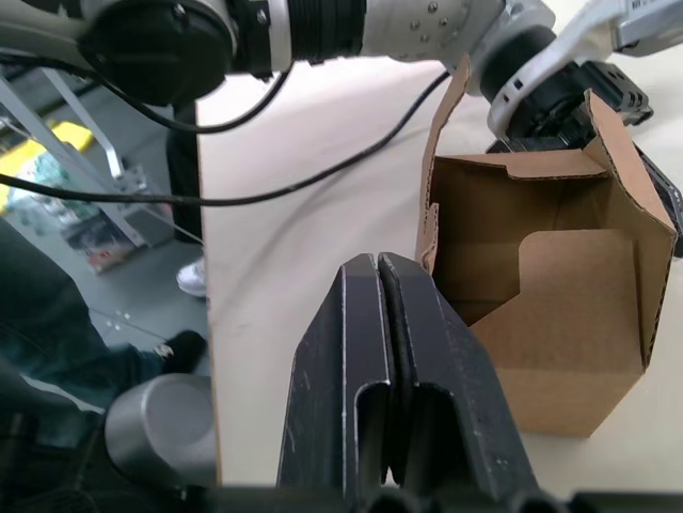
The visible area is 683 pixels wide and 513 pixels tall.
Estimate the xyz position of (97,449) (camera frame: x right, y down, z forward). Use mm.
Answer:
(-187, 150, 315)

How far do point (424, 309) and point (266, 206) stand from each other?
0.238 m

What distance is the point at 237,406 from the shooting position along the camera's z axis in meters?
0.213

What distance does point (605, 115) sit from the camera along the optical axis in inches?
5.18

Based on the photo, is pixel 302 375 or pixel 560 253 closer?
pixel 302 375

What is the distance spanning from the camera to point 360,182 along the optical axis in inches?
11.20

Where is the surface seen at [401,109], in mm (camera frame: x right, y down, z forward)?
(45, -107, 313)

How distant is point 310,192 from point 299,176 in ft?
0.066

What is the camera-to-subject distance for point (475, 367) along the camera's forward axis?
62mm

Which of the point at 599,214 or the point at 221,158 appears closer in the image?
the point at 599,214

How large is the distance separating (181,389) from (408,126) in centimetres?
28.0

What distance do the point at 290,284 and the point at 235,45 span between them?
0.131 metres

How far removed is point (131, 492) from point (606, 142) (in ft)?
1.123

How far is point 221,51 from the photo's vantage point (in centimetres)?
19.6

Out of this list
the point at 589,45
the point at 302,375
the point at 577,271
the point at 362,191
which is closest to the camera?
the point at 302,375

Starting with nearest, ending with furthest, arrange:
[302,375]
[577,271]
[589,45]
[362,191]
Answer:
1. [302,375]
2. [577,271]
3. [589,45]
4. [362,191]

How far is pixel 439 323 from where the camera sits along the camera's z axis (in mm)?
67

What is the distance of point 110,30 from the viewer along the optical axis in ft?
0.580

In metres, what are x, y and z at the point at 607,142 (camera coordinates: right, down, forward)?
(0.078, -0.032, 0.121)

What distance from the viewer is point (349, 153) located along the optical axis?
0.303 m

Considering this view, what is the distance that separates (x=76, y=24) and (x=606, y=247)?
224 mm

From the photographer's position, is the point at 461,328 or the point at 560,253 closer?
the point at 461,328

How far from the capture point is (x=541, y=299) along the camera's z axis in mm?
116
